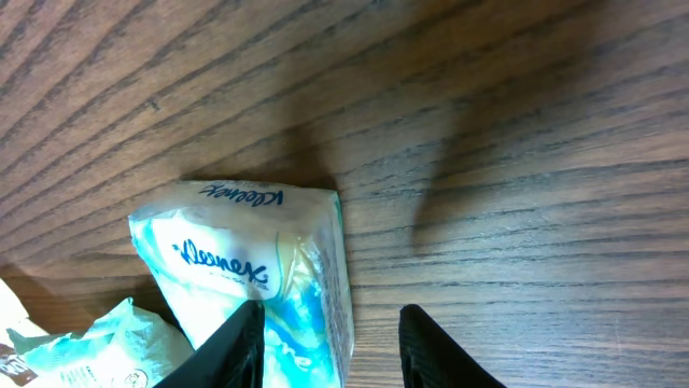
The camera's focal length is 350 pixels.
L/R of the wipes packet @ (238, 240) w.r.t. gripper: left
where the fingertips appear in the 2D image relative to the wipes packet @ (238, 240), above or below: below
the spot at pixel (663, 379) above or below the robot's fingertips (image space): below
